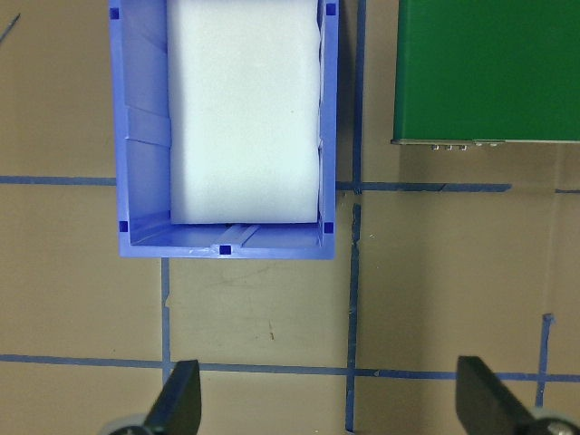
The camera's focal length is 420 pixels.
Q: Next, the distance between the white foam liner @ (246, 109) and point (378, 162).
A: 170 millimetres
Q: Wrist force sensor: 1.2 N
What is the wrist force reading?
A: 1.2 N
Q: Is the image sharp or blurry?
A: Mostly sharp
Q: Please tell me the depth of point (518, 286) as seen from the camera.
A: 516 millimetres
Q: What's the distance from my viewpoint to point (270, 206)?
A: 487 millimetres
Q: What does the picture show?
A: A blue-purple bin with a white sheet inside and a green object sit on a tan surface marked with blue tape, with dark gripper fingers at the bottom edge.
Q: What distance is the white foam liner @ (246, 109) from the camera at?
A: 478 millimetres
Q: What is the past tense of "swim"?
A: The past tense of "swim" is "swam".
